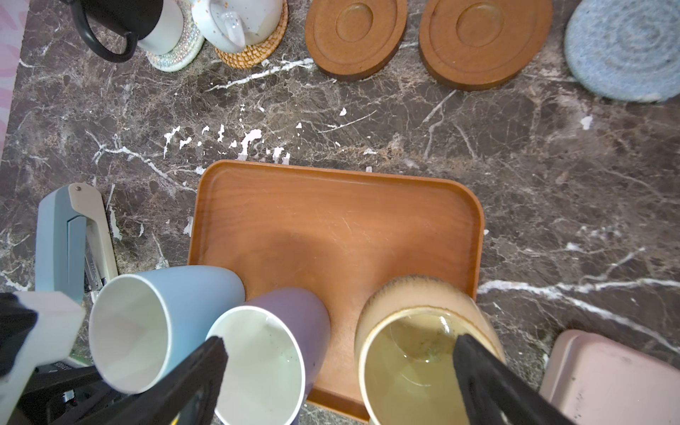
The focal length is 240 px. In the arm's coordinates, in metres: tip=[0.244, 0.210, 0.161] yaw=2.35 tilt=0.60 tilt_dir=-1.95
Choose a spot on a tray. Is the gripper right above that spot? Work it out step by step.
Tray: at (329, 232)
Going straight down, the gripper lands at: (375, 278)
Error right in the picture ≈ -0.047 m
Error up in the picture ≈ 0.042 m
Picture right, in the arm's axes = (cos(yaw), sin(yaw)) = (cos(2.35), sin(2.35)) = (-0.703, 0.711)
Picture up, in the arm's axes = (-sin(yaw), cos(yaw)) = (-0.711, -0.703)
Move = error right × picture right + error up × picture up = -0.047 × (-0.703, 0.711) + 0.042 × (-0.711, -0.703) = (0.003, -0.063) m
Goal = tip + move = (0.244, 0.210) + (0.003, -0.063) = (0.247, 0.147) m
Length of the move = √(0.003² + (-0.063)²) = 0.063 m
Lined up (within 0.02 m)? 0.063 ≥ 0.02, so no
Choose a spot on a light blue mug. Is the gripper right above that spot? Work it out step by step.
Light blue mug: at (157, 321)
Going straight down, the gripper lands at: (375, 278)
Error right in the picture ≈ -0.197 m
Error up in the picture ≈ -0.034 m
Picture right, in the arm's axes = (cos(yaw), sin(yaw)) = (cos(2.35), sin(2.35)) = (-0.703, 0.711)
Picture up, in the arm's axes = (-sin(yaw), cos(yaw)) = (-0.711, -0.703)
Move = error right × picture right + error up × picture up = -0.197 × (-0.703, 0.711) + (-0.034) × (-0.711, -0.703) = (0.163, -0.116) m
Goal = tip + move = (0.244, 0.210) + (0.163, -0.116) = (0.407, 0.094) m
Length of the move = √(0.163² + (-0.116)²) = 0.200 m
Lined up (within 0.02 m)? 0.200 ≥ 0.02, so no
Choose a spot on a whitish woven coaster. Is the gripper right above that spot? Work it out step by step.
Whitish woven coaster: at (244, 59)
Going straight down, the gripper lands at: (375, 278)
Error right in the picture ≈ -0.153 m
Error up in the picture ≈ 0.238 m
Picture right, in the arm's axes = (cos(yaw), sin(yaw)) = (cos(2.35), sin(2.35)) = (-0.703, 0.711)
Picture up, in the arm's axes = (-sin(yaw), cos(yaw)) = (-0.711, -0.703)
Move = error right × picture right + error up × picture up = -0.153 × (-0.703, 0.711) + 0.238 × (-0.711, -0.703) = (-0.062, -0.276) m
Goal = tip + move = (0.244, 0.210) + (-0.062, -0.276) = (0.182, -0.066) m
Length of the move = √((-0.062)² + (-0.276)²) = 0.283 m
Lined up (within 0.02 m)? 0.283 ≥ 0.02, so no
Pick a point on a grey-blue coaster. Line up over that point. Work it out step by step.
Grey-blue coaster: at (622, 39)
Going straight down, the gripper lands at: (375, 278)
Error right in the picture ≈ 0.205 m
Error up in the picture ≈ 0.190 m
Picture right, in the arm's axes = (cos(yaw), sin(yaw)) = (cos(2.35), sin(2.35)) = (-0.703, 0.711)
Picture up, in the arm's axes = (-sin(yaw), cos(yaw)) = (-0.711, -0.703)
Move = error right × picture right + error up × picture up = 0.205 × (-0.703, 0.711) + 0.190 × (-0.711, -0.703) = (-0.279, 0.012) m
Goal = tip + move = (0.244, 0.210) + (-0.279, 0.012) = (-0.035, 0.222) m
Length of the move = √((-0.279)² + 0.012²) = 0.279 m
Lined up before moving (within 0.02 m)? 0.279 ≥ 0.02, so no
